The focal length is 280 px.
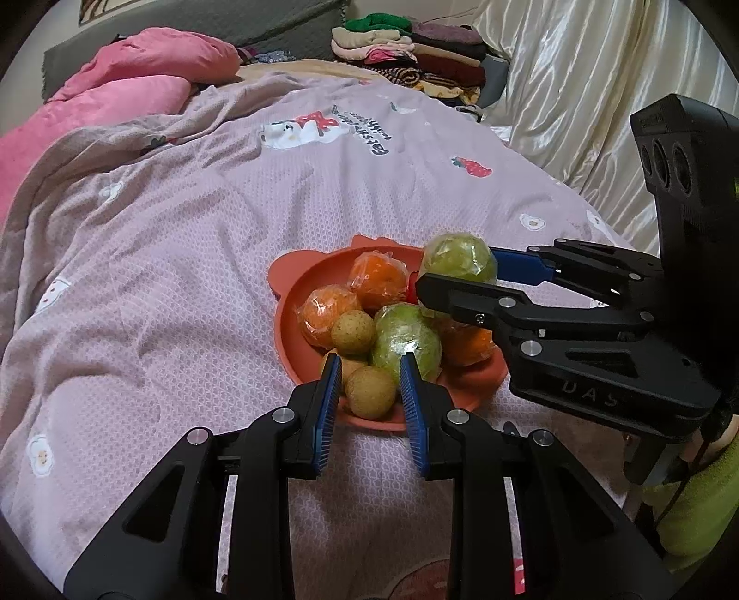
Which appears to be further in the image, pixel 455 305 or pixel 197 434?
pixel 455 305

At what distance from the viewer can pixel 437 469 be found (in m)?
0.06

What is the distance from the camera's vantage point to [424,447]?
70 millimetres

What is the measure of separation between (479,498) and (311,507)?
99mm

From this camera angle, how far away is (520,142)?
112.6 centimetres

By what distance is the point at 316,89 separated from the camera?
0.55m

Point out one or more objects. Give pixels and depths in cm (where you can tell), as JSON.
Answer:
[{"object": "small brown fruit", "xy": [369, 393], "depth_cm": 12.8}, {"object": "cream curtain", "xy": [563, 78]}, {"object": "lilac blanket", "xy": [193, 239], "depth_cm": 18.7}, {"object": "orange plate", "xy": [295, 281], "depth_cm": 17.2}, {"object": "wrapped green fruit", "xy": [407, 342], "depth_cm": 14.7}]

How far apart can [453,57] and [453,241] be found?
1.82 metres

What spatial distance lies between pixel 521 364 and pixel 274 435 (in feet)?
0.24

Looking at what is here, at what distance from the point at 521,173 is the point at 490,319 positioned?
0.42 metres

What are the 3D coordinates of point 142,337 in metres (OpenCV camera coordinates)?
(-0.139, 0.026, 0.132)

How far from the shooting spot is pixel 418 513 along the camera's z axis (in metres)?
0.12

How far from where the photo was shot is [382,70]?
117.4 cm

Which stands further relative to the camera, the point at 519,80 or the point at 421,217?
the point at 519,80

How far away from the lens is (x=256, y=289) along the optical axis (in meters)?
0.17

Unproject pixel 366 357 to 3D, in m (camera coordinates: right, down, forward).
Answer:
(-0.001, 0.033, 0.149)

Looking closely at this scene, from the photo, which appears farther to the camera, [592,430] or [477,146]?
[477,146]

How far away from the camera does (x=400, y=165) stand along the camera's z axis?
1.072ft
